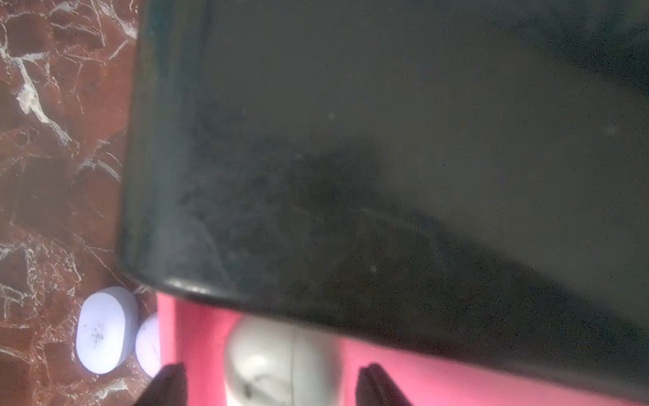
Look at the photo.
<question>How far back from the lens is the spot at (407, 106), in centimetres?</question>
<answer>about 6.6 cm</answer>
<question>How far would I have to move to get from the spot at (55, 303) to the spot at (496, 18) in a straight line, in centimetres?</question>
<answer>about 34.7 cm</answer>
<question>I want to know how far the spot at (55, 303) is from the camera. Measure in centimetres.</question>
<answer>about 25.7 cm</answer>
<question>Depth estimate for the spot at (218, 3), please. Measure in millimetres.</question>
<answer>about 65 mm</answer>
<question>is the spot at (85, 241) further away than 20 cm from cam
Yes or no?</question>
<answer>yes</answer>
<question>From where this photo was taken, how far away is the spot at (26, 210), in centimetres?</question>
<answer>about 25.5 cm</answer>
